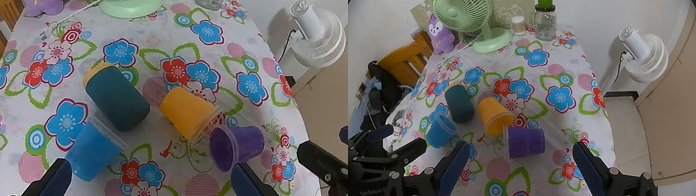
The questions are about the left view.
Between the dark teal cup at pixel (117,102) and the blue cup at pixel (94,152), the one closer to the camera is the blue cup.
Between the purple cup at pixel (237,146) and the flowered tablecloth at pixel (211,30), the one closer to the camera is the purple cup.
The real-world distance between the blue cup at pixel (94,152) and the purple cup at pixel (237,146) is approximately 19.4 centimetres.
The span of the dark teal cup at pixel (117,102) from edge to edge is 6.5 centimetres.
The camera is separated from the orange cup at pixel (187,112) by 27.3 centimetres.
